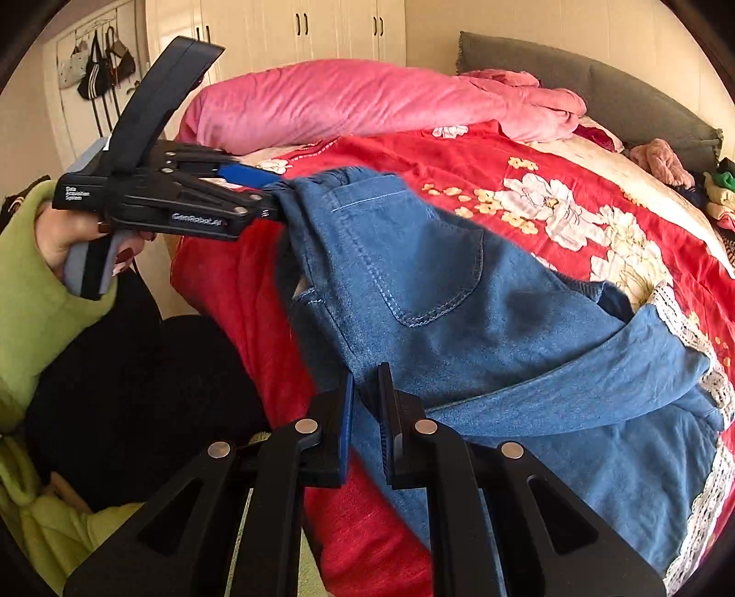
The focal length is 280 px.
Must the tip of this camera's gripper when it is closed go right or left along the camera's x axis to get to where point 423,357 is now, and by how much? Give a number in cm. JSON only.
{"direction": "right", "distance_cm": 2.9}

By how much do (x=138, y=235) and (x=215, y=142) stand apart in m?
0.487

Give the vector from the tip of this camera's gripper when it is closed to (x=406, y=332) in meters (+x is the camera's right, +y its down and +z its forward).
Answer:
(0.021, -0.020, 0.020)

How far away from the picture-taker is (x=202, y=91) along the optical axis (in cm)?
39.8

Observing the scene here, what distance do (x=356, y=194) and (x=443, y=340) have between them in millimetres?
116

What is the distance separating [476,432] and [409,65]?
3.220 meters

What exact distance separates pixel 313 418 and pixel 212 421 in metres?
0.111

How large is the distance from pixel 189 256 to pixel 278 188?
152 mm

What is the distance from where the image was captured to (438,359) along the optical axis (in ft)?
0.452

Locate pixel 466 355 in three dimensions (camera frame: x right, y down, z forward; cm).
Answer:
(5.1, 2.8, 13.6)

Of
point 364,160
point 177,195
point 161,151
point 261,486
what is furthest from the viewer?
point 364,160

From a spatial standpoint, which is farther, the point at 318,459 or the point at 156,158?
the point at 156,158

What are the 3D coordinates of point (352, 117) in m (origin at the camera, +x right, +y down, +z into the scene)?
(-0.026, -0.379, 0.494)

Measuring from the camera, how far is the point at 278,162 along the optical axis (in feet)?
1.351

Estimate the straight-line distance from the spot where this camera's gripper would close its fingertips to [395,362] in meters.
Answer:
0.018

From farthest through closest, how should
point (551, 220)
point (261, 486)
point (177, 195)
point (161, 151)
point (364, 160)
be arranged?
1. point (364, 160)
2. point (551, 220)
3. point (161, 151)
4. point (177, 195)
5. point (261, 486)

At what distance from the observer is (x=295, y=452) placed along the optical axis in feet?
0.208

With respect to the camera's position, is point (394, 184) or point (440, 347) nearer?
point (440, 347)

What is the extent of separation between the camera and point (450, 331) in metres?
0.147

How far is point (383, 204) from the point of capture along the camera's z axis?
19.6 centimetres

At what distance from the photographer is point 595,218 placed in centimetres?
27.4

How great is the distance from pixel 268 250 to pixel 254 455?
20.6cm

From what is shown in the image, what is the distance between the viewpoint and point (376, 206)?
7.54 inches

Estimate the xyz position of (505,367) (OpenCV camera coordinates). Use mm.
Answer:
(71, 34, 129)

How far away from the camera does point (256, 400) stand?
0.179m

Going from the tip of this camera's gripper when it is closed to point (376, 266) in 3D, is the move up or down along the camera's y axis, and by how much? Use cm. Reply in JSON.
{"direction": "up", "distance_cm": 5.7}

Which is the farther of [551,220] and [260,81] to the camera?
[260,81]
